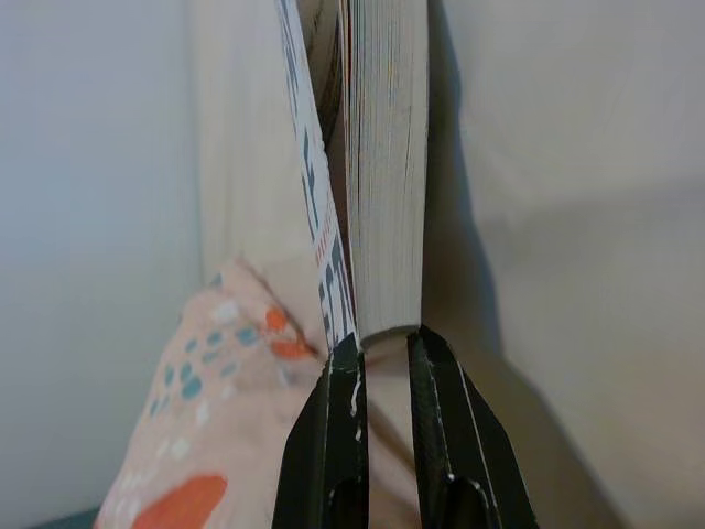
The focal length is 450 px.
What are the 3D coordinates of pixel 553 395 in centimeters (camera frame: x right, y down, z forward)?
(4.0, 2.6, 8.9)

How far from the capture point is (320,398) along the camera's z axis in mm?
81

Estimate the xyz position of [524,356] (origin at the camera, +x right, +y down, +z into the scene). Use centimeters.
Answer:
(3.6, 2.0, 9.6)

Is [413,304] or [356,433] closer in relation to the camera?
[356,433]

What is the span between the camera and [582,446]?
84 mm

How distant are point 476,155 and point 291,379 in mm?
144

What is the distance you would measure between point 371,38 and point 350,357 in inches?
2.92

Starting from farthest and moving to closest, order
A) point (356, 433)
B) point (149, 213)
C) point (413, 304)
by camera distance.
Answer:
point (149, 213) → point (413, 304) → point (356, 433)

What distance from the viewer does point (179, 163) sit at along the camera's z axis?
30.72 inches

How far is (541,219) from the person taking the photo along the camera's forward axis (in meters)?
0.09

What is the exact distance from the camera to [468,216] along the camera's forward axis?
4.23 inches

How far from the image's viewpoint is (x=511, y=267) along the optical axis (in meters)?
0.10

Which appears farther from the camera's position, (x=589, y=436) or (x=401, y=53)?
(x=401, y=53)

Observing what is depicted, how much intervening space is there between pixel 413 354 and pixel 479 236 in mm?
33

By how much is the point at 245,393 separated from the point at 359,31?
0.16 m

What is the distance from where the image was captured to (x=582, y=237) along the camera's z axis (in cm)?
8.0

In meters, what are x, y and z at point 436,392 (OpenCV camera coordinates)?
(0.015, 0.023, 0.080)

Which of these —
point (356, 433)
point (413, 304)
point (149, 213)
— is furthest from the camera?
point (149, 213)

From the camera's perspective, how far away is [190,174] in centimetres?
78.5

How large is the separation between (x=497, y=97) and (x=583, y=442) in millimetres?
74

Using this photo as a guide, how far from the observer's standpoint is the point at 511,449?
0.239 ft
